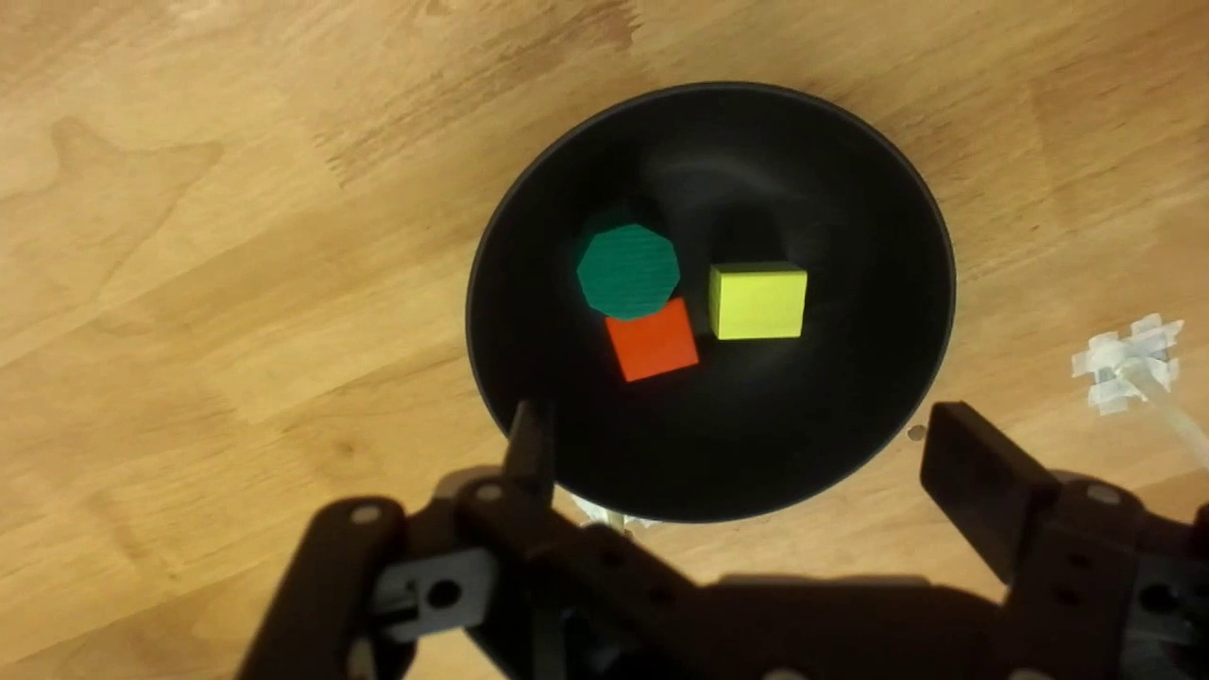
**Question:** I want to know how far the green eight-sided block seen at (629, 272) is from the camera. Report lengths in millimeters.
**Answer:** Around 262 millimetres.

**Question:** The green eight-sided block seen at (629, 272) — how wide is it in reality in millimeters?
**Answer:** Around 38 millimetres.

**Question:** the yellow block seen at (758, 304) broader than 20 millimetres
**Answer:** Yep.

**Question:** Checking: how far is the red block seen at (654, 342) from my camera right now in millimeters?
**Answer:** Around 287 millimetres.

